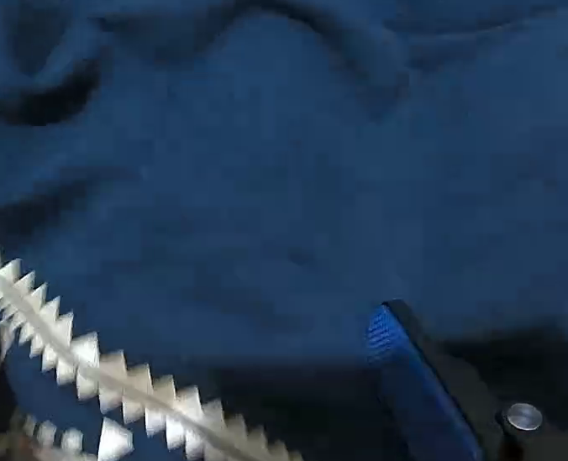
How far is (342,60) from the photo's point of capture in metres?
0.163

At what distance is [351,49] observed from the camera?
16.1 cm

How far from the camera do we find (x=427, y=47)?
164 millimetres

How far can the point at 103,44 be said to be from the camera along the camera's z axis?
0.161 m

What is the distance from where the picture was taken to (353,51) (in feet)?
0.530

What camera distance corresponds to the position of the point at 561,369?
0.425 feet
